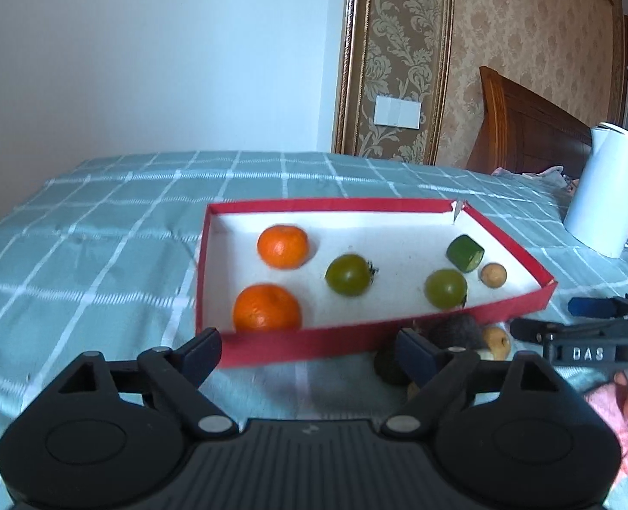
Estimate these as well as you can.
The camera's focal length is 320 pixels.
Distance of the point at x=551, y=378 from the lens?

I'd estimate 7.0 cm.

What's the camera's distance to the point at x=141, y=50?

About 62.5 cm.

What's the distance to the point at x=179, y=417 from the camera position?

Roughly 6.3 cm from the viewpoint.

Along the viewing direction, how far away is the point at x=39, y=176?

Roughly 65.8 cm.

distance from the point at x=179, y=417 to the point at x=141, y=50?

About 91.0 cm apart.

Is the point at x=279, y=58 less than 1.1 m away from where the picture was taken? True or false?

True

